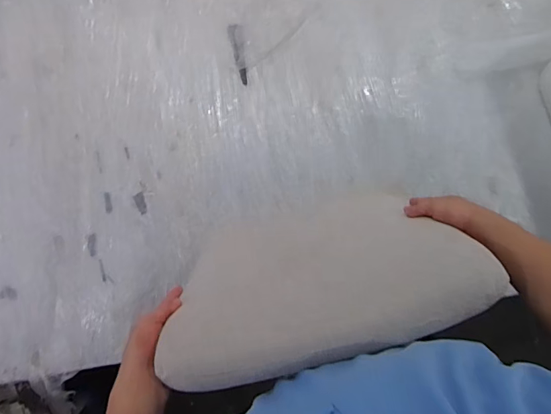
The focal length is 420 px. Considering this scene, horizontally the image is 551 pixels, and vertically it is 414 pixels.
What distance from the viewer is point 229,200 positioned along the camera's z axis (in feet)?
3.083

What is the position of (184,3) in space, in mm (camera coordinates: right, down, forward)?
(-222, -496, 1035)

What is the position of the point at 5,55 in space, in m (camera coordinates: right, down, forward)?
(-0.672, -0.377, 1.058)

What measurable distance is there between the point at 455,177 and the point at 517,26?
0.359 meters

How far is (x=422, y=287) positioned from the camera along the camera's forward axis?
0.492 meters

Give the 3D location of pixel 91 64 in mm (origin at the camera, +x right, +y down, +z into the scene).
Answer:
(-448, -347, 1034)

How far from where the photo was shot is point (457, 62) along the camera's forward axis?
93.1cm

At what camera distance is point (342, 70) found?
947mm

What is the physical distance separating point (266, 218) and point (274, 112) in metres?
0.242

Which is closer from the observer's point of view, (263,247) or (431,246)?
(431,246)

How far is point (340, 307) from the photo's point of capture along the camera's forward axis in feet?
1.630

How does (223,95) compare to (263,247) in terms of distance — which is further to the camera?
(223,95)

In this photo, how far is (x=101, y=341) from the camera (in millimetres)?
912

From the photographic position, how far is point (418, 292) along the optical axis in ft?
1.603

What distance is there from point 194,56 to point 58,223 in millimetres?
499

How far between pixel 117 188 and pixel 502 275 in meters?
0.798

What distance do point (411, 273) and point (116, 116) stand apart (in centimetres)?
78.7

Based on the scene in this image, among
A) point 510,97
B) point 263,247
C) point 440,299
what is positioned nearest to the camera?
point 440,299

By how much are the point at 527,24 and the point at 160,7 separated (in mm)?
844

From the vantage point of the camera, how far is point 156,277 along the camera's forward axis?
923 mm

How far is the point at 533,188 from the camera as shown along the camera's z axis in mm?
839

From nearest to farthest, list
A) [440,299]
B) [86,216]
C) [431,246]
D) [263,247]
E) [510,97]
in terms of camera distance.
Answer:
[440,299]
[431,246]
[263,247]
[510,97]
[86,216]

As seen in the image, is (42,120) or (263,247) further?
(42,120)
